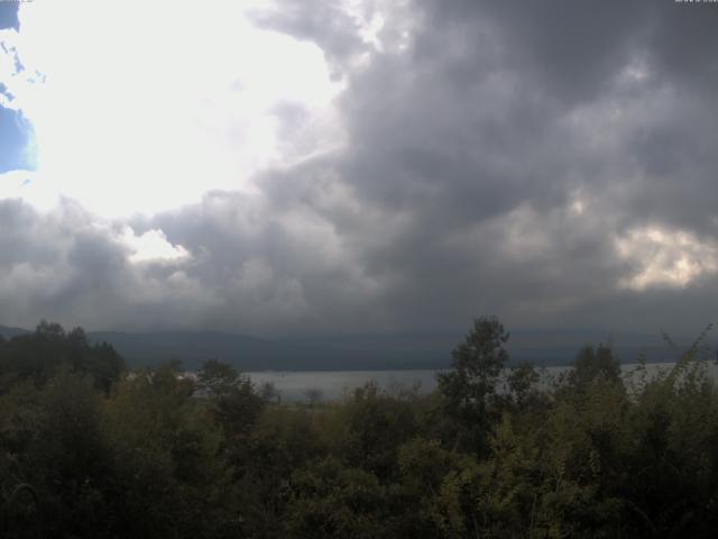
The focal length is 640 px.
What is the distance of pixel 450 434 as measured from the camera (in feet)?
86.3

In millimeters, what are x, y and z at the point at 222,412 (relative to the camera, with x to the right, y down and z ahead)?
(-7627, 8004, 35812)

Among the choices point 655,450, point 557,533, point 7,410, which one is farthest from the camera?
point 7,410

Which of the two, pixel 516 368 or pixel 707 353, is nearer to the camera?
pixel 707 353

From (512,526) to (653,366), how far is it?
5399mm

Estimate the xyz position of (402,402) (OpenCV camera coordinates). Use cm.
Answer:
(224, 688, 3312)

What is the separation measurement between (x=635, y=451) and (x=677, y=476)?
0.69m

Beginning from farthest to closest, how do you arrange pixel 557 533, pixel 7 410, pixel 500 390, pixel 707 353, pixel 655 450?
pixel 500 390 > pixel 7 410 > pixel 707 353 > pixel 655 450 > pixel 557 533

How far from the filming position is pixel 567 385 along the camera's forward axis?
19297mm

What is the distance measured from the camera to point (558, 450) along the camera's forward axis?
33.7 ft

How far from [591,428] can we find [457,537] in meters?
2.92

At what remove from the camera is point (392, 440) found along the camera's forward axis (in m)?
24.3

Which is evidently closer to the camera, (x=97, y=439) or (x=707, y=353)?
(x=97, y=439)

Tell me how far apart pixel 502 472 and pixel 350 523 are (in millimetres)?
2621

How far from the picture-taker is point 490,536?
31.3ft

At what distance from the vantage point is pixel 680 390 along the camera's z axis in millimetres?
11961

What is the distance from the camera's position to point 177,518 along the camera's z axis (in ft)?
34.3

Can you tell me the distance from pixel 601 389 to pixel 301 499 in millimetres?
5981

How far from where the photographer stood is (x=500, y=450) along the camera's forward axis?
37.1ft

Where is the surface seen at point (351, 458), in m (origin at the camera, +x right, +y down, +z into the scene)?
(-0.26, 6.69, 22.64)

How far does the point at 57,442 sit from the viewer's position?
962 cm

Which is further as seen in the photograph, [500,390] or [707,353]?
[500,390]

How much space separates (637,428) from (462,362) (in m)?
17.2
